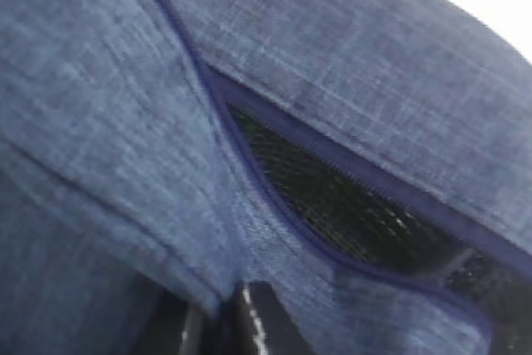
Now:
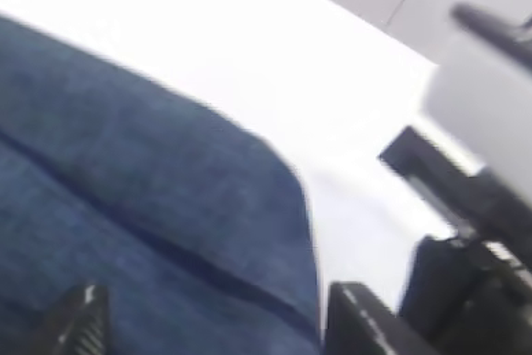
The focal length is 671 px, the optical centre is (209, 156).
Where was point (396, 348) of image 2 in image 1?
on the gripper
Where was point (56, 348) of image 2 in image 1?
on the gripper
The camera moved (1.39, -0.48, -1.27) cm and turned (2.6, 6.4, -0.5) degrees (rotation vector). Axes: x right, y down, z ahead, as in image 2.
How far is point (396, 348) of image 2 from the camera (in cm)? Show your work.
Same point in image 1: it moves with the camera, so can't triangulate
Depth ≈ 9.6 cm
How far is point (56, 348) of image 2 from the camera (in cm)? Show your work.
Same point in image 1: it moves with the camera, so can't triangulate
Depth ≈ 9.6 cm
